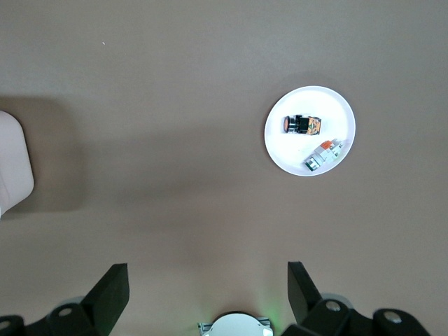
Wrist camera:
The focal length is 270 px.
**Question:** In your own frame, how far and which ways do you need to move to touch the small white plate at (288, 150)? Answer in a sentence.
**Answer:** The hand-frame displacement from the fingertips to the small white plate is 14.9 centimetres to the right, 5.2 centimetres up and 41.9 centimetres forward.

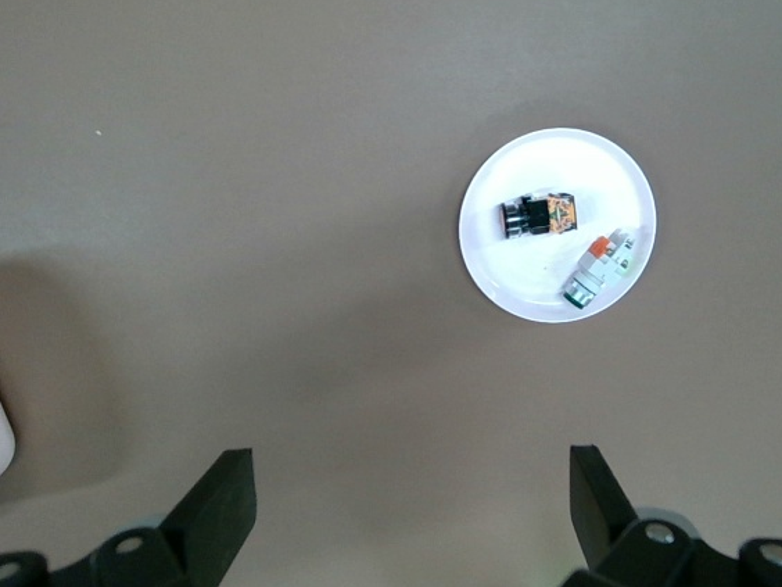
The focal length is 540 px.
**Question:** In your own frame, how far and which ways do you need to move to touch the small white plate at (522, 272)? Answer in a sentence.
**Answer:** The hand-frame displacement from the fingertips to the small white plate at (522, 272) is 8.8 centimetres to the right, 0.7 centimetres up and 36.7 centimetres forward.

